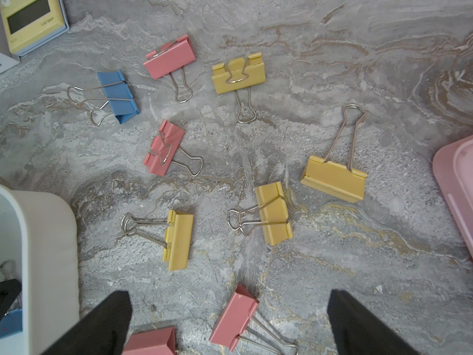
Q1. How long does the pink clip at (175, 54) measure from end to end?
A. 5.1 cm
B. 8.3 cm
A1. A

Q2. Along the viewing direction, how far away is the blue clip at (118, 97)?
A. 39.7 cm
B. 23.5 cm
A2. B

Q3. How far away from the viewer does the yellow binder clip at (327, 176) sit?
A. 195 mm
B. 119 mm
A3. A

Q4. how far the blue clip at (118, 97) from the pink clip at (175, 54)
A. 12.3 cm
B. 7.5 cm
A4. B

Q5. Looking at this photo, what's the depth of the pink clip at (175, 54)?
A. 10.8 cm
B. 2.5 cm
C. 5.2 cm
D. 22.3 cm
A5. D

